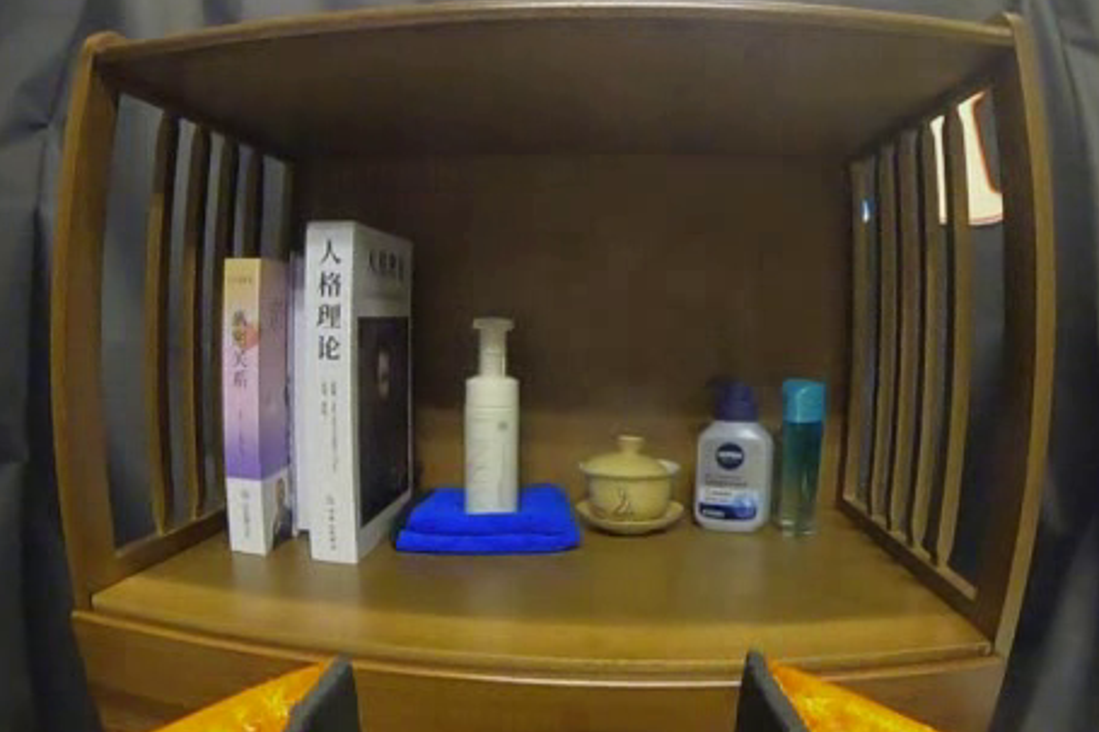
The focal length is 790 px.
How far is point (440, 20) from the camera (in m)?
0.381
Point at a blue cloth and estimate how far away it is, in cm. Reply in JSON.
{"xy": [438, 530], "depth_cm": 55.6}
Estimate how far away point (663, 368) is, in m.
0.710
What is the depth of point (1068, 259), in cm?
105.8
